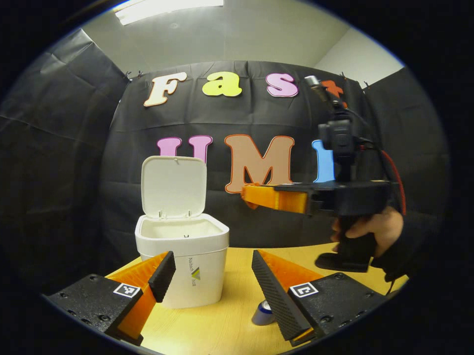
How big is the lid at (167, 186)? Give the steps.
Actual span: about 18.3 cm
Edges: (141, 186), (206, 188)
Apparent span = sqrt((206 - 141)^2 + (188 - 186)^2) = 65 px
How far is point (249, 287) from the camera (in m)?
0.376
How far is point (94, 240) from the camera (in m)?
0.689
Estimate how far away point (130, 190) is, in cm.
79.0
